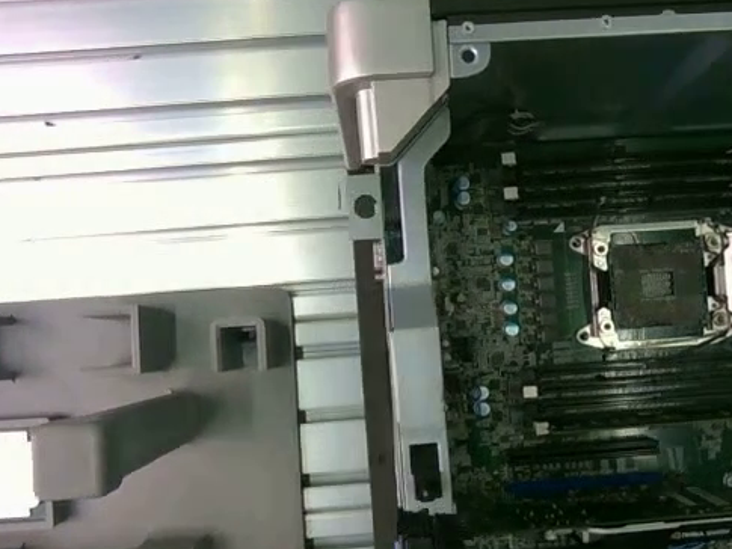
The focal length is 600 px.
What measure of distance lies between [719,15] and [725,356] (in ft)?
0.702

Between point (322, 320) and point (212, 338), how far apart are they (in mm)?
72

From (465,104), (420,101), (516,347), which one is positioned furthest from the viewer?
(516,347)

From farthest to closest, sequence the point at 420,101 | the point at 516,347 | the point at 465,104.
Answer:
1. the point at 516,347
2. the point at 465,104
3. the point at 420,101

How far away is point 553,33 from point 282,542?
0.311 m

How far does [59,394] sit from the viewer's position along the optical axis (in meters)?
0.368

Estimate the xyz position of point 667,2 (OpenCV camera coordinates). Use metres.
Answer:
(0.109, -0.098, 0.214)

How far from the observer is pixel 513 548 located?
338 mm

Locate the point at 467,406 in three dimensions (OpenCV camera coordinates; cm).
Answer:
(6.0, 7.8, 34.8)

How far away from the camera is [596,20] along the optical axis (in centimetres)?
21.4

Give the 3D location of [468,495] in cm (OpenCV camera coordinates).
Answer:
(6.1, 13.0, 34.2)

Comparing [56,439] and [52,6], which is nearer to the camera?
[56,439]

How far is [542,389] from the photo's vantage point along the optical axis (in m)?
0.342

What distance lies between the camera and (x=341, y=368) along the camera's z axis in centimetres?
37.1

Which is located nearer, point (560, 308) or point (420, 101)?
point (420, 101)

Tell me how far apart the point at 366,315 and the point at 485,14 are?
0.189 meters

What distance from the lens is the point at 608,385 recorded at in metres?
0.346

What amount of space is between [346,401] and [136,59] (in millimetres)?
256

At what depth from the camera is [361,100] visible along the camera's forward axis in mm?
222

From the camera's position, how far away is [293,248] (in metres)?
0.380

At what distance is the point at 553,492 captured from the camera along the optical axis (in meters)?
0.329

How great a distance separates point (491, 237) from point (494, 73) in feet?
0.414

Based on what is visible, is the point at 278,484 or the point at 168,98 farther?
the point at 168,98
